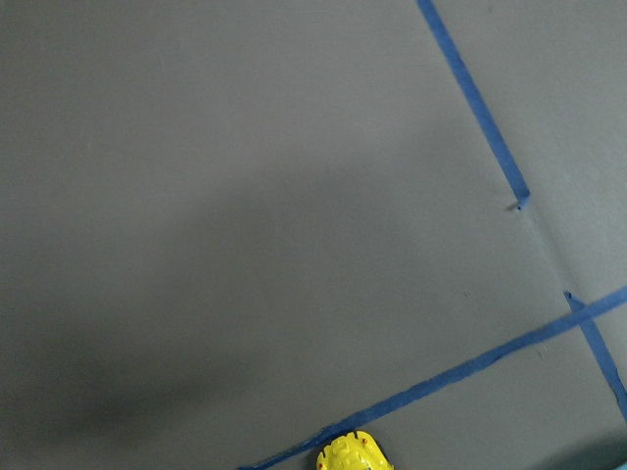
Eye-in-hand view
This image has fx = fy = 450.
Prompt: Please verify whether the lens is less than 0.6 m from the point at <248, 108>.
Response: yes

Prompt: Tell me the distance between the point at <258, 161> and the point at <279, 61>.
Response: 0.071 m

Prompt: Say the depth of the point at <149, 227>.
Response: 0.318 m

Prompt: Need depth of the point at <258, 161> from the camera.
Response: 0.316 m

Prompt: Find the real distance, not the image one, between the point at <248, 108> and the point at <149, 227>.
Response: 0.109 m

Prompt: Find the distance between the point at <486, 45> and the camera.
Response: 0.311 m

